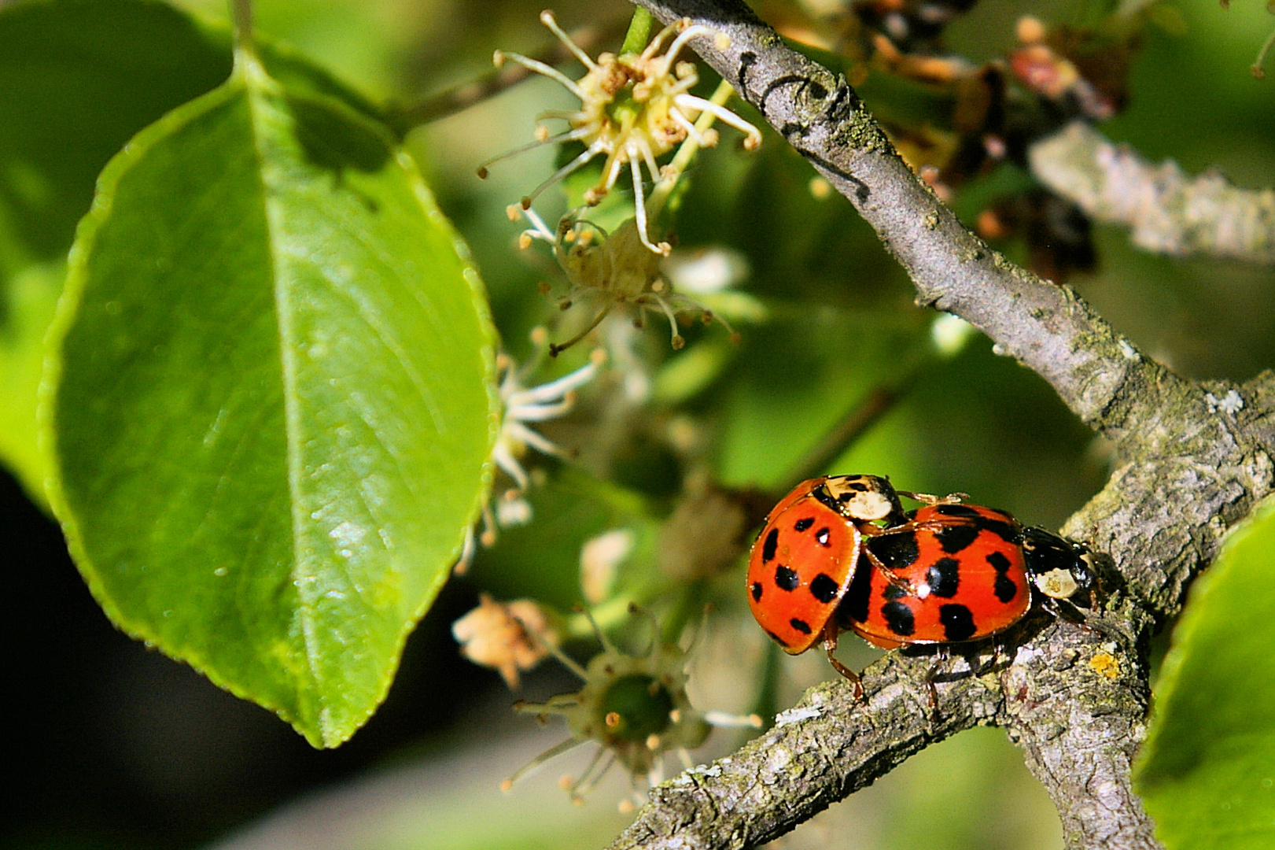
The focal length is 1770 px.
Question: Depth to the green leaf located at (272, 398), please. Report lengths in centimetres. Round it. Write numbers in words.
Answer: five centimetres

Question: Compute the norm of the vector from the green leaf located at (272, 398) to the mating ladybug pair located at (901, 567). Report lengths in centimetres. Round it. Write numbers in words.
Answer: two centimetres

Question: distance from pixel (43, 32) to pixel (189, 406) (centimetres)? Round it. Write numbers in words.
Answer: two centimetres

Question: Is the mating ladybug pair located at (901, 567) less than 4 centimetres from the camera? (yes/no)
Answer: no

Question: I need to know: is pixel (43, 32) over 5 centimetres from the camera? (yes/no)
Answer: yes

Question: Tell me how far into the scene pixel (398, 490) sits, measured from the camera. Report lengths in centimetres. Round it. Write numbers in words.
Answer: five centimetres

